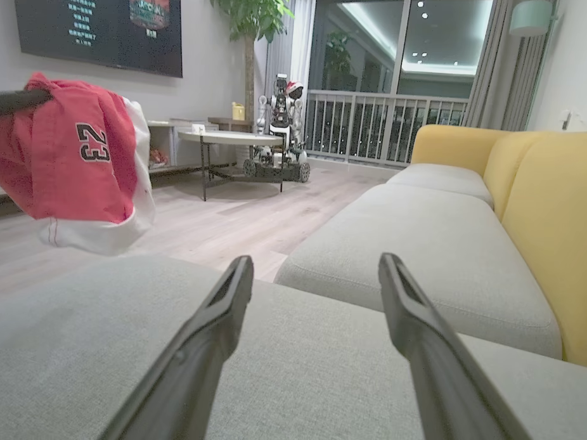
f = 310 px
Question: Which way, right or left, is the correct direction to pan the camera to centre the garment at x=61, y=152?
Answer: Left

Question: Would the garment at x=61, y=152 have to move rightward in the picture to reach its centre?
Answer: Yes

